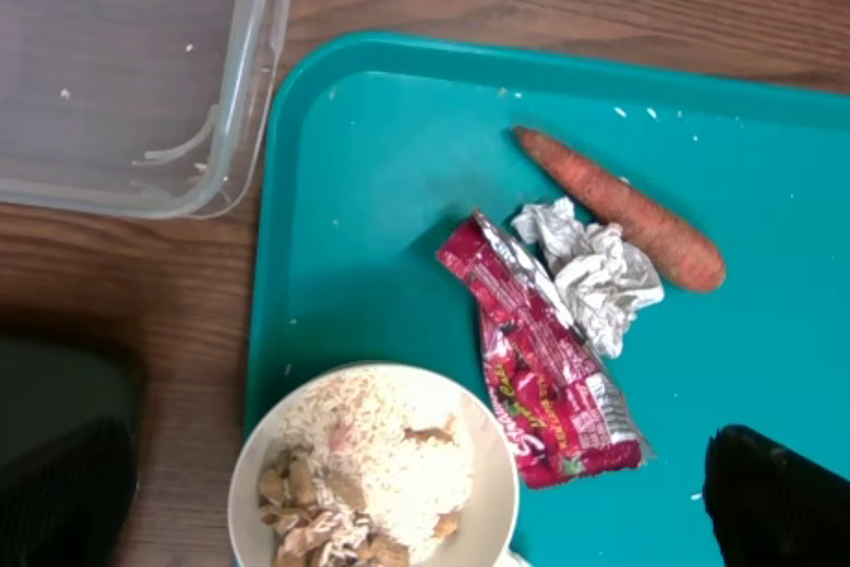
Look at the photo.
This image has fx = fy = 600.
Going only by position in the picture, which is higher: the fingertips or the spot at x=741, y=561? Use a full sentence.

In the picture, the fingertips appear higher than the spot at x=741, y=561.

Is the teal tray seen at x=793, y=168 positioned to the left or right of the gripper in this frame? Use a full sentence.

The teal tray is positioned to the gripper's right.

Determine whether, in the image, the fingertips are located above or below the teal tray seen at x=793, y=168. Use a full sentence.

The fingertips appear below the teal tray seen at x=793, y=168 in the image.

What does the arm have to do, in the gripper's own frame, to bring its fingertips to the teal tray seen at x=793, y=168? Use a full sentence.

It's 19.9 cm right, 3.5 cm down and 23.4 cm forward in the gripper's frame.

